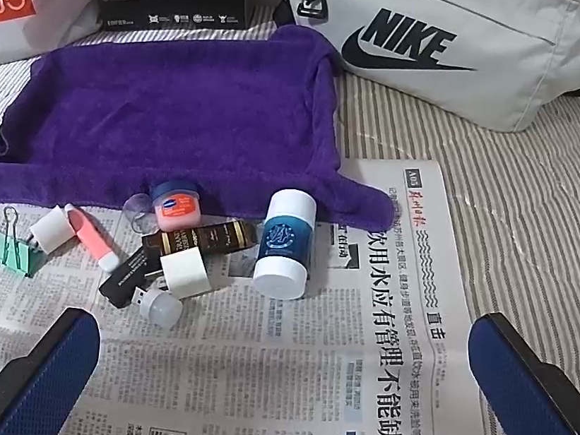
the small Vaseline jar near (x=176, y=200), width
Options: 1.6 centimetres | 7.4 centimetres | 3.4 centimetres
3.4 centimetres
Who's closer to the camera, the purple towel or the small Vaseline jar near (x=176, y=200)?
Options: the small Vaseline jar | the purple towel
the small Vaseline jar
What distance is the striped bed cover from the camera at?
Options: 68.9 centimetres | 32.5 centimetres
32.5 centimetres
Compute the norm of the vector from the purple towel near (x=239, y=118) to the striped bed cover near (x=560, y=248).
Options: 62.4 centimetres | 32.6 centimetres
32.6 centimetres
